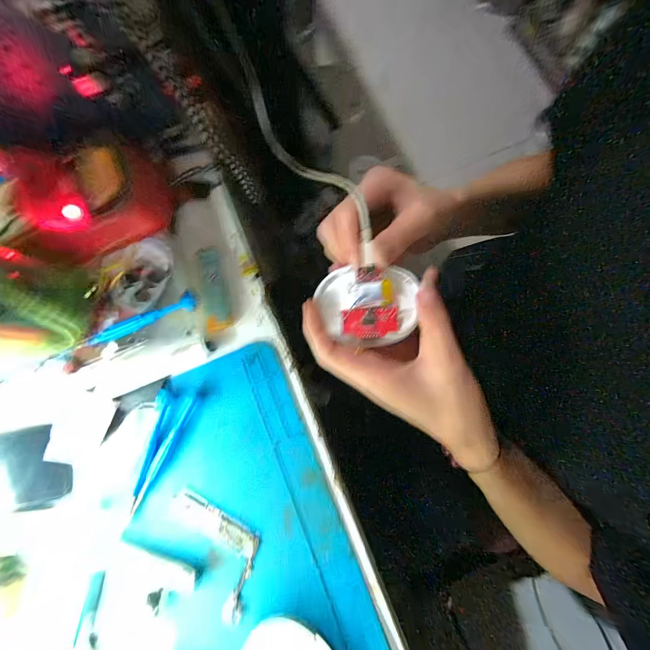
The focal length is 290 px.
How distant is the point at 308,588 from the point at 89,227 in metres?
0.347

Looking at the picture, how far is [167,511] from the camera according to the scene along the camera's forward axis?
25.4cm

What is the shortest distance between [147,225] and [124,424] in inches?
7.09

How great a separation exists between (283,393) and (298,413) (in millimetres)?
23

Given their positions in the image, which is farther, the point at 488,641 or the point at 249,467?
the point at 488,641

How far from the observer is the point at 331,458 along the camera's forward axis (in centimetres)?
25.9

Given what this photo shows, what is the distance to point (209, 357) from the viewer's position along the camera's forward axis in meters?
0.269

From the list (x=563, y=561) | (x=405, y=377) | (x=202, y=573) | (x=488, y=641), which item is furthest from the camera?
(x=488, y=641)

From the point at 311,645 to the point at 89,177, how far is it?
420 millimetres

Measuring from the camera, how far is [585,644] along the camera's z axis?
0.629 meters

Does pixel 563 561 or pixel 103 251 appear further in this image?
pixel 563 561

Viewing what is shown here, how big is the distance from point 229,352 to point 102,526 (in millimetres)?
188

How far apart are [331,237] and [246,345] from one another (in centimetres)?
12.5

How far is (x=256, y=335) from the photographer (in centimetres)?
27.6

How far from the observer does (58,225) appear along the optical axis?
0.775ft

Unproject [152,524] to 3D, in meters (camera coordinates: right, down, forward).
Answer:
(-0.148, 0.171, 0.252)

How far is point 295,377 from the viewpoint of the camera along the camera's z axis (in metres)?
0.269

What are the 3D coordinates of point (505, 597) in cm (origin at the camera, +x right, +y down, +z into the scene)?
(45.5, 69.0, 74.2)

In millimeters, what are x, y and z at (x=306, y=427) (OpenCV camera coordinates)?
(-17, 92, 263)

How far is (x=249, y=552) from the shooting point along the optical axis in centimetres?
24.9

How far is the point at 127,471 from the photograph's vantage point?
26.3 cm

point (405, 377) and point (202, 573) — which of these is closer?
point (405, 377)

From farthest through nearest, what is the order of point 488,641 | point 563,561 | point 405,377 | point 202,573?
point 488,641 → point 563,561 → point 202,573 → point 405,377
